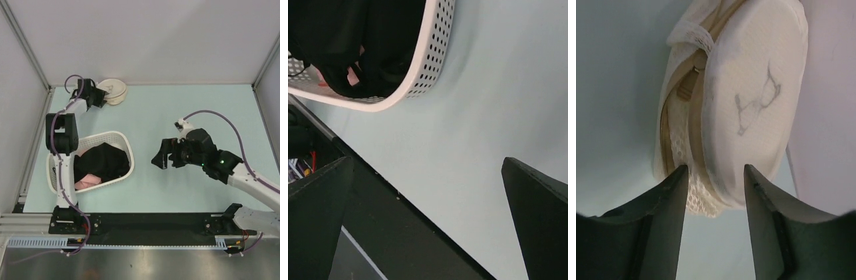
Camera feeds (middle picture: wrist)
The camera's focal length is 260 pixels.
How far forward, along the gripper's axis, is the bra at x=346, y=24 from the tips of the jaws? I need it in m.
approximately 0.226 m
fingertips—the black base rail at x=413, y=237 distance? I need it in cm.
approximately 26.6 cm
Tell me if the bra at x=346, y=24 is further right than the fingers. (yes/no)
no
